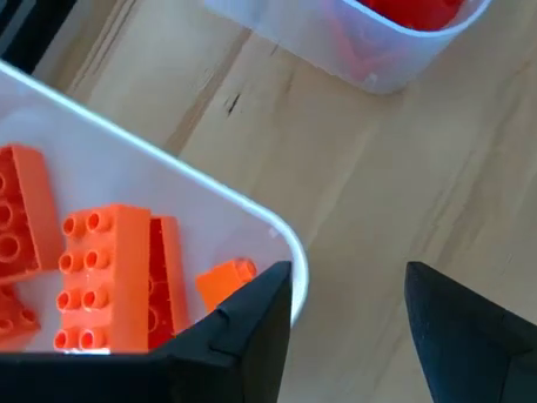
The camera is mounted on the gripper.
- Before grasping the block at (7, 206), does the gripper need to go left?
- yep
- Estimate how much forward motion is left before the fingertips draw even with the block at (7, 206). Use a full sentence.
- The along-axis distance from the fingertips to the block at (7, 206) works out to 8 cm.
